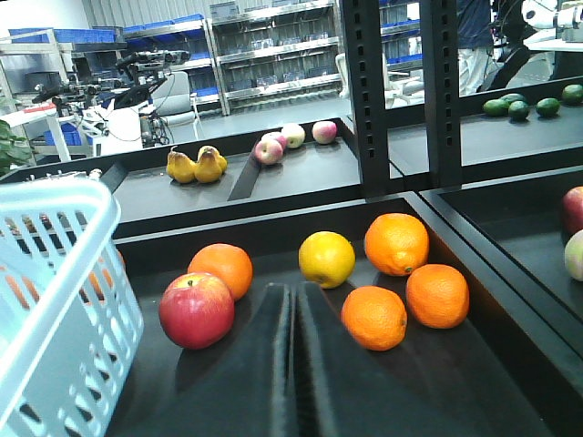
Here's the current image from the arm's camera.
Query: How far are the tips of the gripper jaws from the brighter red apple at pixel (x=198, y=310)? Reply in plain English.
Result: Distance from the fingertips to the brighter red apple at pixel (x=198, y=310): 0.437 metres.
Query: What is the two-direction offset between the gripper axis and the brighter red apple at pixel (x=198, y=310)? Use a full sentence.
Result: Go 0.105 metres to the left and 0.239 metres down.
